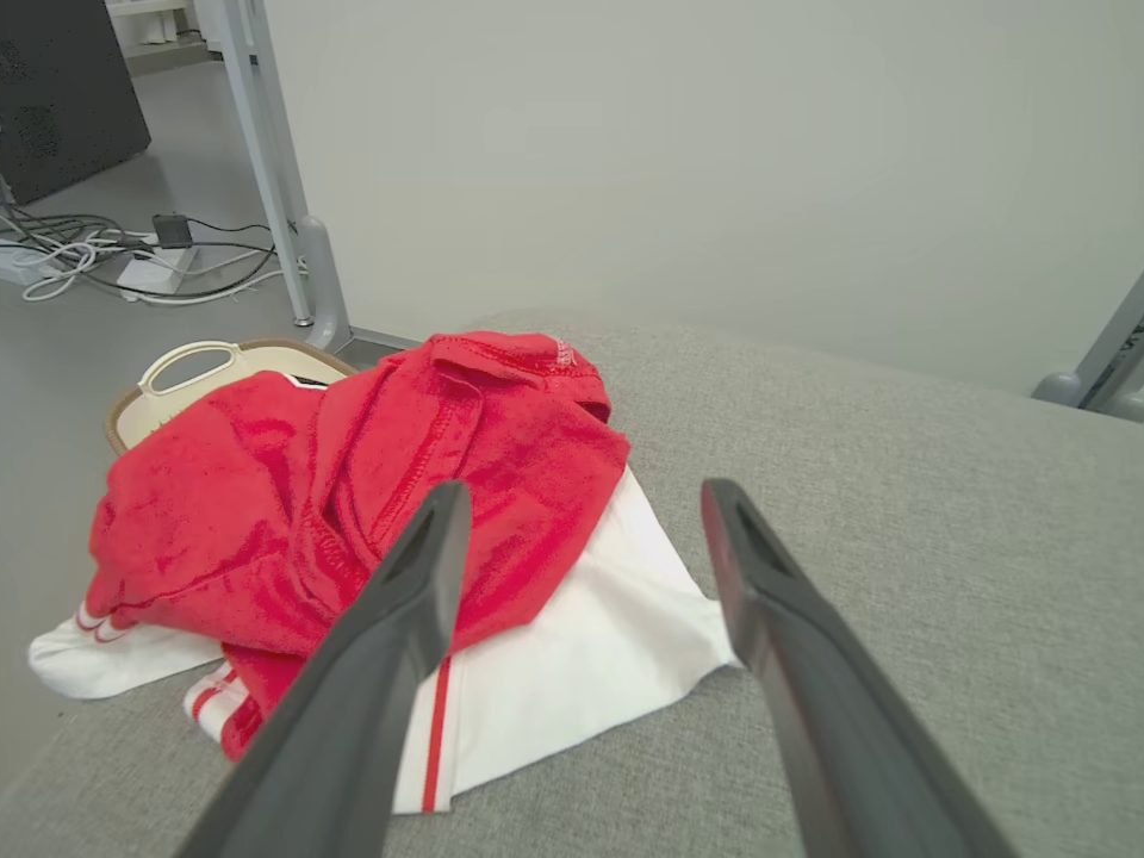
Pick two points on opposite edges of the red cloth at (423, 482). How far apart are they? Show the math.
Actual span ~ 19.5 cm
Endpoints: (114, 625), (606, 398)
Span in pixels = sqrt((606 - 114)**2 + (625 - 398)**2) = 542 px
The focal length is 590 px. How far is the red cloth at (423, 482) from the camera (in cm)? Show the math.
Distance from the camera = focal length * actual span / span in pixels = 590 * 19.5 / 542 = 21.2 cm
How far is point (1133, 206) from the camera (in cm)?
52.9
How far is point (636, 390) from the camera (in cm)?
33.5
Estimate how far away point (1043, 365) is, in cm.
64.8
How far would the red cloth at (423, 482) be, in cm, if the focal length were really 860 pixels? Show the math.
Distance from the camera = focal length * actual span / span in pixels = 860 * 19.5 / 542 = 30.9 cm
